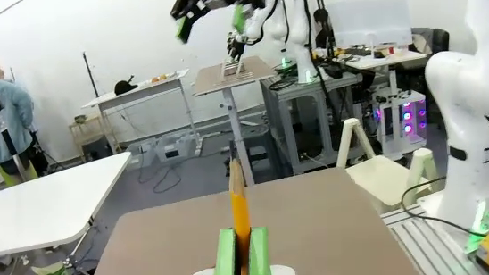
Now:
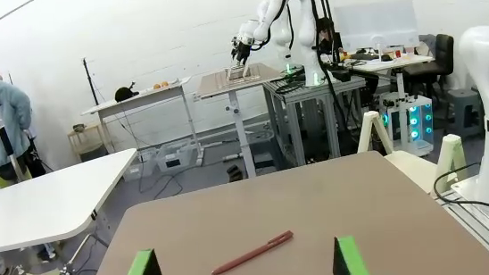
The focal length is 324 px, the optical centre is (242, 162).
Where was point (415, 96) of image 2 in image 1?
[409, 92]
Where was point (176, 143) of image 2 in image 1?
[175, 133]
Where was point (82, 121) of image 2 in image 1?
[83, 113]
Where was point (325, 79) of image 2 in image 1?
[317, 76]
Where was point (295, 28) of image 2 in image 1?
[290, 23]
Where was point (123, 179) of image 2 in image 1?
[123, 170]
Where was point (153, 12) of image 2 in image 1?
[151, 4]
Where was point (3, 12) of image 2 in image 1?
[3, 6]
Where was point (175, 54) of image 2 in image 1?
[173, 46]
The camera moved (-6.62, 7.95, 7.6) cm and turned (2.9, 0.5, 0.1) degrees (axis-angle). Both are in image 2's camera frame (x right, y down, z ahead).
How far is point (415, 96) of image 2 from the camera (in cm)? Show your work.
Match in image 1: (409, 92)
Lens distortion: too large to triangulate
Depth ≈ 244.5 cm
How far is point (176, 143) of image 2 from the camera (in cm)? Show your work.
Match in image 1: (175, 133)
Lens distortion: small
With the camera's turn undone = (175, 133) rotated by (-2.9, -0.5, -0.1) degrees = (172, 150)
Parallax in y = 150 - 143 = 7 px, too small to triangulate
Depth ≈ 388.3 cm
